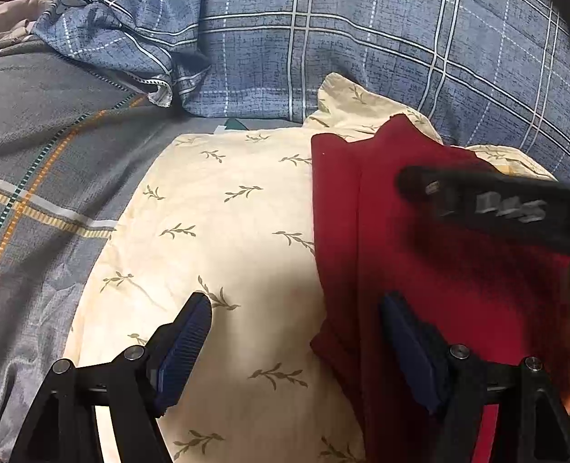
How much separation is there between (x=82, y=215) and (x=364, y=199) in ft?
0.67

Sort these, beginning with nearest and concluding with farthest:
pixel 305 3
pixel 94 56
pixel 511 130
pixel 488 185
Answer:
pixel 488 185, pixel 94 56, pixel 305 3, pixel 511 130

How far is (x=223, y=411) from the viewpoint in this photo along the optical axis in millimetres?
108

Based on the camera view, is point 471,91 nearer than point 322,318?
No

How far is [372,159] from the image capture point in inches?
7.13

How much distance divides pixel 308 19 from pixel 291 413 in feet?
1.00

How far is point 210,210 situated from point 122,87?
0.17 m

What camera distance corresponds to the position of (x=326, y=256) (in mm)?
148

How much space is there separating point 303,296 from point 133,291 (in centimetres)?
9.7

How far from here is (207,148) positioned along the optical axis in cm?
22.4

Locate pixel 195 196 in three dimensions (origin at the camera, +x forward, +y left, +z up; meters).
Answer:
(0.188, 0.062, 0.024)

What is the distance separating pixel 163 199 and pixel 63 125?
0.365ft

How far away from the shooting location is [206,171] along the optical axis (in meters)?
0.20

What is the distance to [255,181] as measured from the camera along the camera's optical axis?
19.5cm

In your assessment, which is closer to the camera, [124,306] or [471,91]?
[124,306]

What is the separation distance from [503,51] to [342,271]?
0.996ft

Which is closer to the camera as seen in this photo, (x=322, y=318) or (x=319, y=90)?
(x=322, y=318)

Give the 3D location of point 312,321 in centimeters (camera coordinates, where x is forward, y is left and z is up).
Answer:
(13.6, -1.4, -4.5)

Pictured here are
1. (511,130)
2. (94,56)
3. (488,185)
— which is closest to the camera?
(488,185)

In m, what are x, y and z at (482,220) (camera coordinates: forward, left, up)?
(0.078, -0.067, 0.003)

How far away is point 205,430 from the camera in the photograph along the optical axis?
0.10 meters

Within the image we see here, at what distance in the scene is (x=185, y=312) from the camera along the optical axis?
0.10m

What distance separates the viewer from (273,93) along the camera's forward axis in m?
0.28
